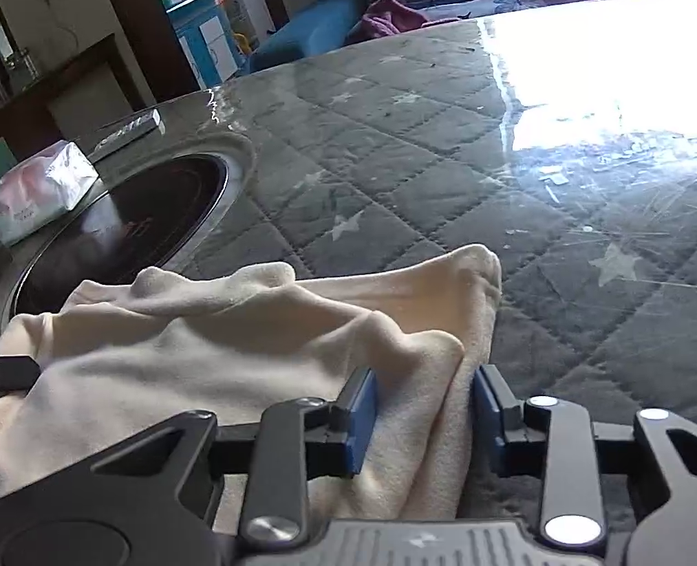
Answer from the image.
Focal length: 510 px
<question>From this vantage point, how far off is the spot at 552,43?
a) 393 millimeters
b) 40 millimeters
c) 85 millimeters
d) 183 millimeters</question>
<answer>a)</answer>
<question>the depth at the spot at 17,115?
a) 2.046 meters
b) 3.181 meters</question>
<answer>a)</answer>
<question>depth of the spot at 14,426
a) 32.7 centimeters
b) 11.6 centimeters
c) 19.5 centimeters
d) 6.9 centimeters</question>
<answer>c)</answer>
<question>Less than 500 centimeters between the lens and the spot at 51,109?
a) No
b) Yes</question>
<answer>b)</answer>
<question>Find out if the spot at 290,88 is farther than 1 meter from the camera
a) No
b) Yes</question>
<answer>a)</answer>
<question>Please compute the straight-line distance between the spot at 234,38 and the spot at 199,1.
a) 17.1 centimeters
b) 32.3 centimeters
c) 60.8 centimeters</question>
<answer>c)</answer>
